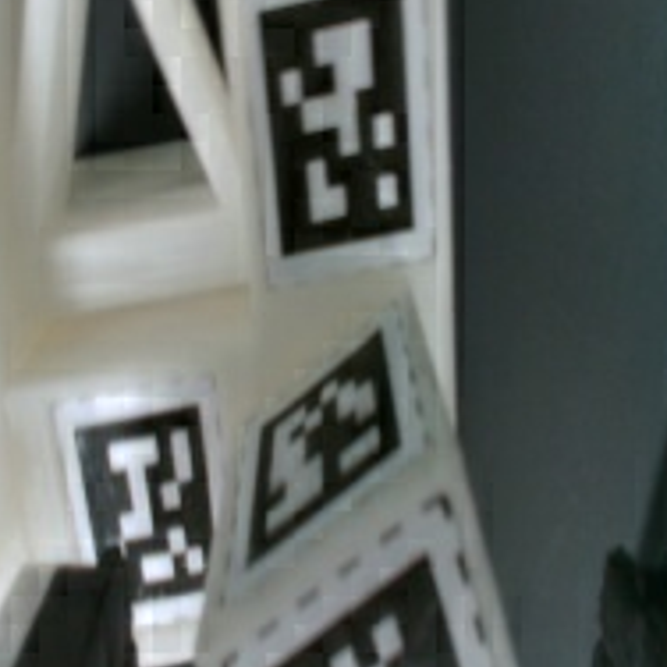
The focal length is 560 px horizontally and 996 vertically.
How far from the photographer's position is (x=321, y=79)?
8.3cm

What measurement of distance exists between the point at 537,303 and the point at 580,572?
0.220ft

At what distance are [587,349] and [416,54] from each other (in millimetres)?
142

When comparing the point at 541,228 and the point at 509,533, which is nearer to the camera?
the point at 541,228

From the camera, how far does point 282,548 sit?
0.212 ft

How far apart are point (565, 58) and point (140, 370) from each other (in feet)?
0.473

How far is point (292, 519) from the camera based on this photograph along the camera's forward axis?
0.067 m

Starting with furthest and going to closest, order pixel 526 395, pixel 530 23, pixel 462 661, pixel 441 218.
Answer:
pixel 526 395, pixel 530 23, pixel 441 218, pixel 462 661

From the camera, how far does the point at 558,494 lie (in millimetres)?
211

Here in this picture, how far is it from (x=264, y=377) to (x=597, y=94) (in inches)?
5.43

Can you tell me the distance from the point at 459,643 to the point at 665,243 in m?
0.168

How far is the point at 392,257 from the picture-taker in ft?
0.287

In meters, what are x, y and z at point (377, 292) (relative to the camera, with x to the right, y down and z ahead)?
(0.007, -0.004, 0.088)

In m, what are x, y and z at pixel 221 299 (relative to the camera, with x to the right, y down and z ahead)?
(-0.019, -0.003, 0.097)

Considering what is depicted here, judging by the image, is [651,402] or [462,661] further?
[651,402]

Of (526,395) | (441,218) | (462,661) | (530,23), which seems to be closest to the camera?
(462,661)

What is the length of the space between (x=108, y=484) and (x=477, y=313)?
0.435 ft

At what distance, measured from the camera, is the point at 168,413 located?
9.5 cm

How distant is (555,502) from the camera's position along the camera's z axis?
0.693 ft

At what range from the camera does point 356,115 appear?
0.084 m

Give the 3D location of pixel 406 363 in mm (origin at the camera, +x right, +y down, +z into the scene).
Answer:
(10, 2, 74)

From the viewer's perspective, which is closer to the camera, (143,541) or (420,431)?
(420,431)

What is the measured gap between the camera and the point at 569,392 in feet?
0.662
